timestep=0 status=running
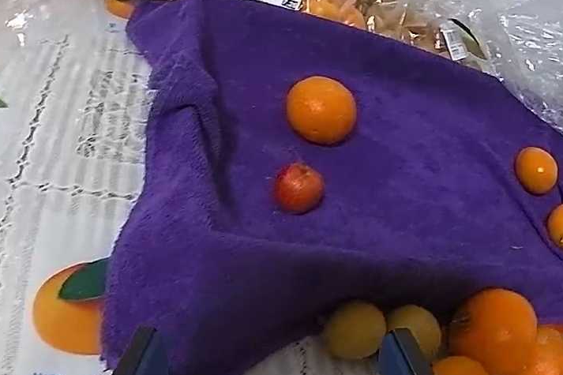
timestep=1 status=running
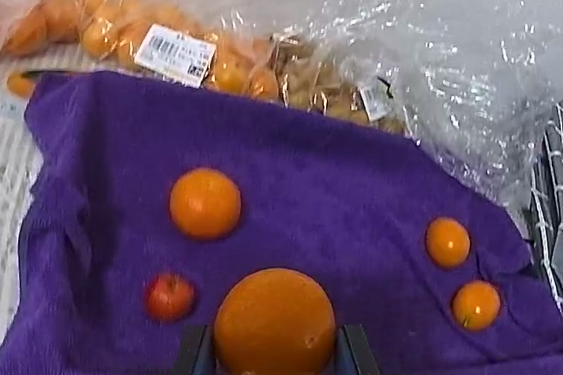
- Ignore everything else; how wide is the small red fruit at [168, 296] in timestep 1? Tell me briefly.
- Something like 24mm.
